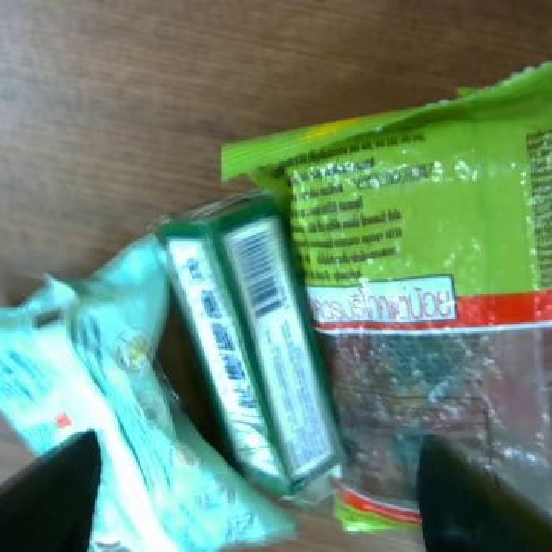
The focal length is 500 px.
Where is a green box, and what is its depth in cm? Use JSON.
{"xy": [236, 282], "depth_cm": 14.2}
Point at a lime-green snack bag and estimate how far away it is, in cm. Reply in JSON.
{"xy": [519, 215], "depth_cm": 11.9}
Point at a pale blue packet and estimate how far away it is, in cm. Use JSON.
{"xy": [55, 353], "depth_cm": 14.9}
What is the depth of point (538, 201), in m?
0.116
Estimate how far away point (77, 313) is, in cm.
14.9
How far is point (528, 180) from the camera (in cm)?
11.5
